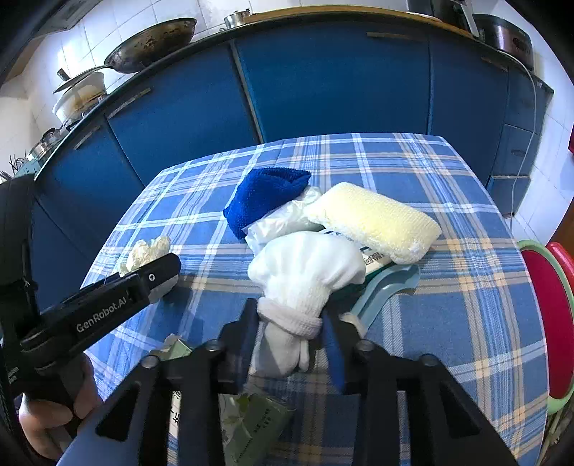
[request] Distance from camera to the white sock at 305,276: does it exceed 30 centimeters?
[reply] No
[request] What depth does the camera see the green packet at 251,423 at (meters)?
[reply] 0.084 meters
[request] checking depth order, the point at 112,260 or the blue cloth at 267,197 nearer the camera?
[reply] The blue cloth at 267,197
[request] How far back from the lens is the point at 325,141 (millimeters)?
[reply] 299 millimeters
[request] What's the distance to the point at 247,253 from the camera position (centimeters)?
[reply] 19.2 centimeters
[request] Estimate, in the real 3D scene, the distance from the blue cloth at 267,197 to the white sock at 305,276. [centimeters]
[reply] 8.5 centimeters
